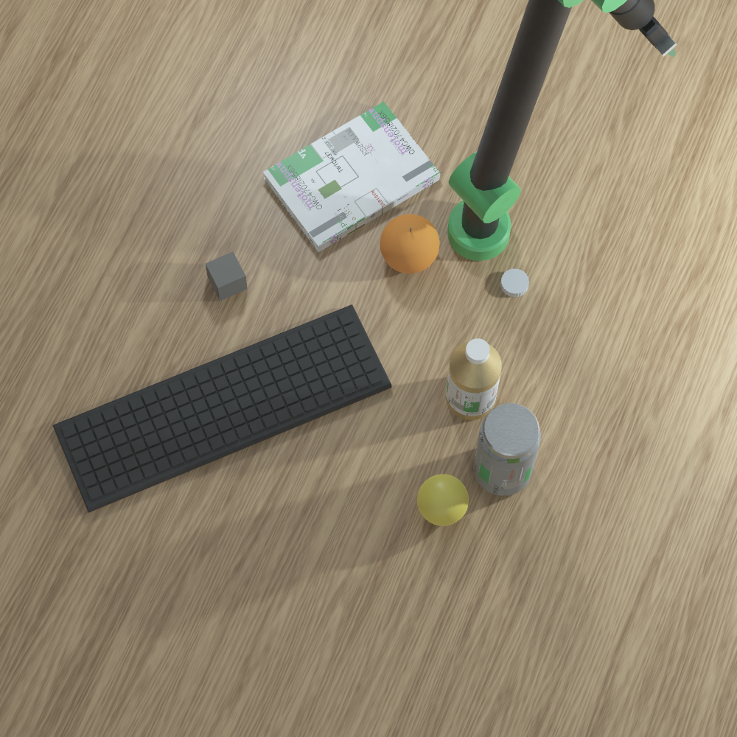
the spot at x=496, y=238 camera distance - 256 centimeters
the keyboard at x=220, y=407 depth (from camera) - 248 centimeters
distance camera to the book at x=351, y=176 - 262 centimeters
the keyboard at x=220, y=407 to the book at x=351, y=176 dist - 39 centimeters
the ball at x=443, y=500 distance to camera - 238 centimeters
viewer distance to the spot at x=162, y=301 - 256 centimeters
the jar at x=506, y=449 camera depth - 232 centimeters
